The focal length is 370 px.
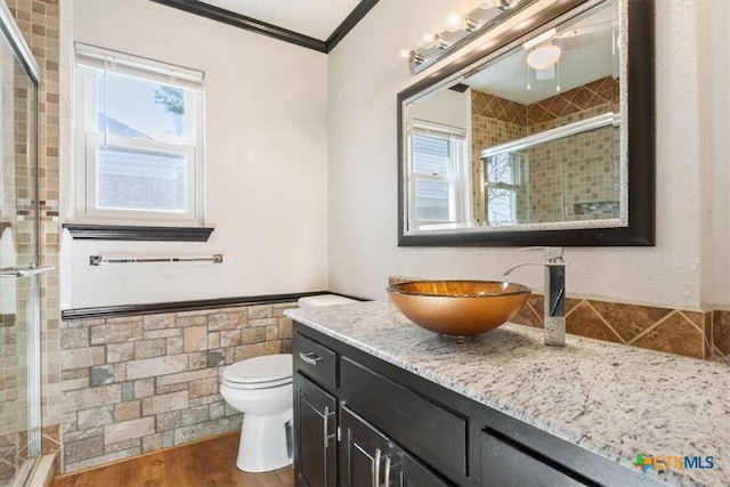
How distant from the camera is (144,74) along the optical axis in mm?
2111

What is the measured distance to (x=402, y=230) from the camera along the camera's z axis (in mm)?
1895

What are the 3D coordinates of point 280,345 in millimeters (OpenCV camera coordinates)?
(-557, 665, 2438)

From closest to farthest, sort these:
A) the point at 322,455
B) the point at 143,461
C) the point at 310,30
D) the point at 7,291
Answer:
the point at 322,455
the point at 7,291
the point at 143,461
the point at 310,30

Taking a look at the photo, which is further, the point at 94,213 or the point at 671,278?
the point at 94,213

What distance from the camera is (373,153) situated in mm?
2164

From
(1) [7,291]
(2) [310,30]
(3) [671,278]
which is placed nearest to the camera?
(3) [671,278]

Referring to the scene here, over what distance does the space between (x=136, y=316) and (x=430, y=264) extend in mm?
1606

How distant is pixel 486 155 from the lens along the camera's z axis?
57.9 inches

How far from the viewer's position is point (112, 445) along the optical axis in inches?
77.5

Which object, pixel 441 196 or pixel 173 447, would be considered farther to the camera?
pixel 173 447

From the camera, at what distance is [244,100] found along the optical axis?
2377 mm

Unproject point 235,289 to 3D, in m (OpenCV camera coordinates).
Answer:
(-0.81, 0.29, 2.34)

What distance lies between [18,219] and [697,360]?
8.36 feet

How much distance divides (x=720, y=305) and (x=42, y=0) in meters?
2.99

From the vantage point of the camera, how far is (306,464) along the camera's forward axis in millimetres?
1469

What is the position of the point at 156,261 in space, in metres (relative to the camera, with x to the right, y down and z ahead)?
(-1.17, 0.10, 2.10)

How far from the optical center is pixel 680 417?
1.96ft

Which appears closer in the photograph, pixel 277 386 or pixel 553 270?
pixel 553 270

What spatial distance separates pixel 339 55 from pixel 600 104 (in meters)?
1.90

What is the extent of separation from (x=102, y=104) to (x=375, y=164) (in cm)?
154

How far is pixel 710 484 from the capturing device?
0.44m

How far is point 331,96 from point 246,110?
0.60 m
